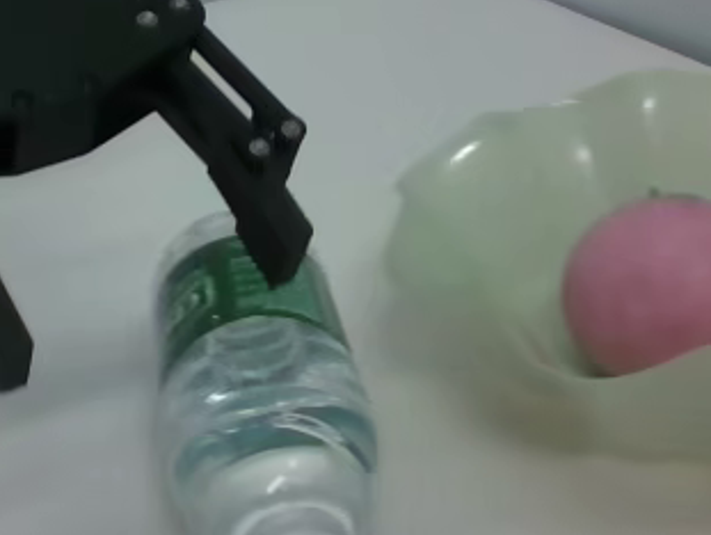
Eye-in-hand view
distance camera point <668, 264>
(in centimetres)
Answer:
42.2 centimetres
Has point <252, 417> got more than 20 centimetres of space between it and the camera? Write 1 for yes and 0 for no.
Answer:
1
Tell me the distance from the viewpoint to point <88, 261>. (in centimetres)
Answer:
57.1 centimetres
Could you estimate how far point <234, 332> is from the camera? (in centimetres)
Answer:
39.1 centimetres
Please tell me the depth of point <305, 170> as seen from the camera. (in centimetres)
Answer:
63.1 centimetres
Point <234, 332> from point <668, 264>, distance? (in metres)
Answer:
0.132 metres
